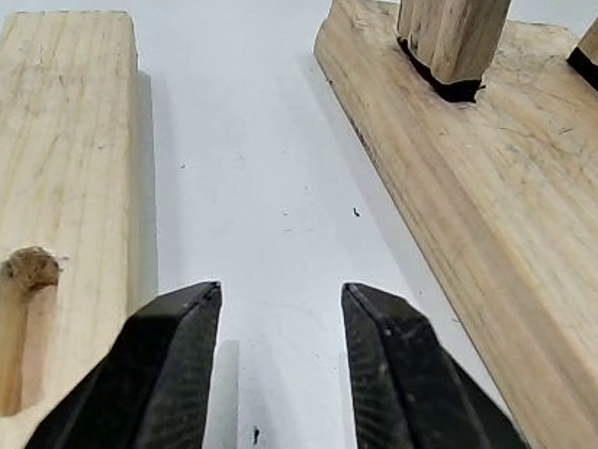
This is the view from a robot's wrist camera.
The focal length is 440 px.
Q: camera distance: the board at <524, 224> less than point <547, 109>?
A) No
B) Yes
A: B) Yes
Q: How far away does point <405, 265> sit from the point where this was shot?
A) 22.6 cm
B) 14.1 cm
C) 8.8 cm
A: B) 14.1 cm
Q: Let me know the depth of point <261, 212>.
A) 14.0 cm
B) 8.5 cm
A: A) 14.0 cm
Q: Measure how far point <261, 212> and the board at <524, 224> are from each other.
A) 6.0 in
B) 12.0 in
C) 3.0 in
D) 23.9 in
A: C) 3.0 in
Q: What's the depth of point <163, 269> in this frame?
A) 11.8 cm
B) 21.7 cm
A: A) 11.8 cm
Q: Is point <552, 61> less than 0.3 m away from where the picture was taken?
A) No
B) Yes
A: B) Yes
